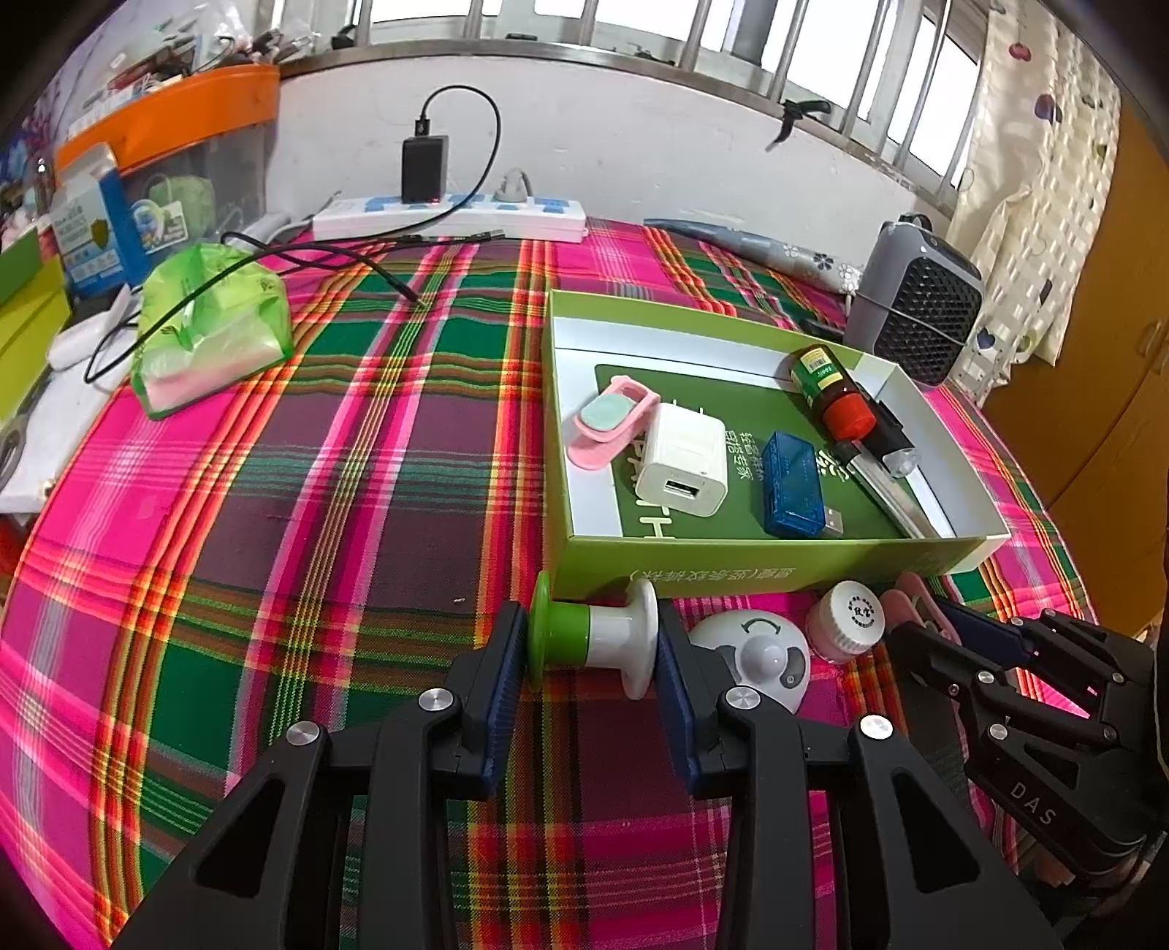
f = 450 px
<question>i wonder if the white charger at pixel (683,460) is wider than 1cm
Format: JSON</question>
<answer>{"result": true}</answer>
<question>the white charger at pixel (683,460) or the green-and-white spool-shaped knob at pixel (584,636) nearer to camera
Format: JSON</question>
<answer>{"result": "green-and-white spool-shaped knob"}</answer>
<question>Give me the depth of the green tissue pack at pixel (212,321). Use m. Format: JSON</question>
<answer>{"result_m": 0.152}</answer>
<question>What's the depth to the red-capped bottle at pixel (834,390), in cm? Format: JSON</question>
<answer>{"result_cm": 21.3}</answer>
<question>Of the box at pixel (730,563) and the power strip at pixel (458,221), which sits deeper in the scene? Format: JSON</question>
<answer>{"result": "power strip"}</answer>
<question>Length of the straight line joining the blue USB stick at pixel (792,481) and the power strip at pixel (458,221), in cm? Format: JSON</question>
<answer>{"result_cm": 34.0}</answer>
